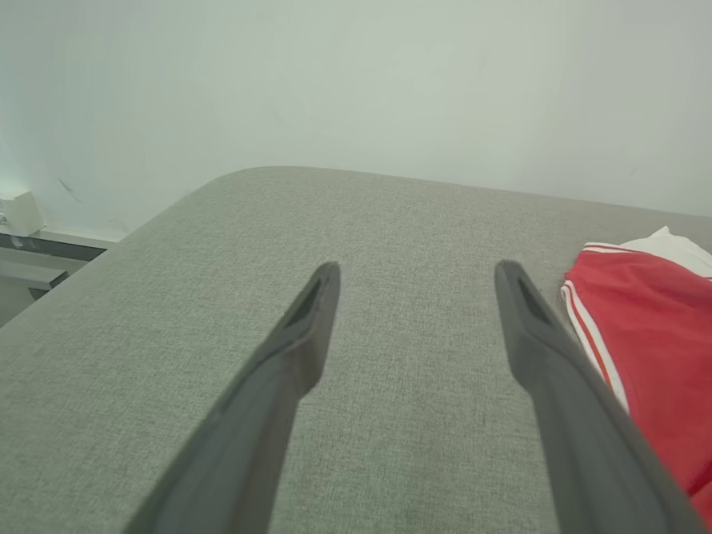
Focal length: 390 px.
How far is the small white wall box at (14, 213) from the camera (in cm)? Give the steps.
Physical size ~ 10.8 cm
Edge pixels: (1, 187), (26, 237)
Apparent size = sqrt((26 - 1)**2 + (237 - 187)**2) = 56 px
Depth = focal length * physical size / apparent size = 390 * 10.8 / 56 = 75.2 cm
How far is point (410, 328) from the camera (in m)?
0.255
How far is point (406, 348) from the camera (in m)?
0.242
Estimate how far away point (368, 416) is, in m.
0.207
